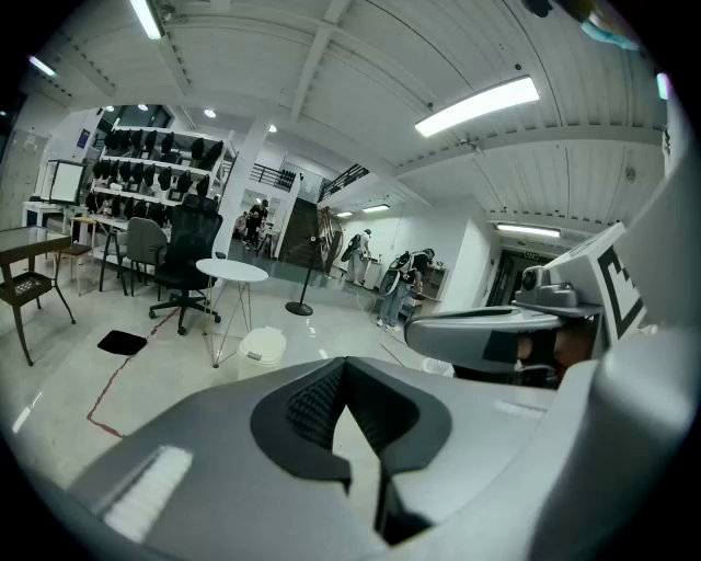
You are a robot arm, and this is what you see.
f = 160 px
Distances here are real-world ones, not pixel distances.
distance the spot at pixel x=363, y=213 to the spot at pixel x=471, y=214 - 390 centimetres
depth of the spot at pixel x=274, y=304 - 221 centimetres
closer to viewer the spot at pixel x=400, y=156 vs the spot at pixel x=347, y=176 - The spot at pixel x=400, y=156
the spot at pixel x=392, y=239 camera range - 434 centimetres
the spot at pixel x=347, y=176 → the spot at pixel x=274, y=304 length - 528 centimetres
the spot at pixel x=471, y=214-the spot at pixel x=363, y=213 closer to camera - The spot at pixel x=471, y=214
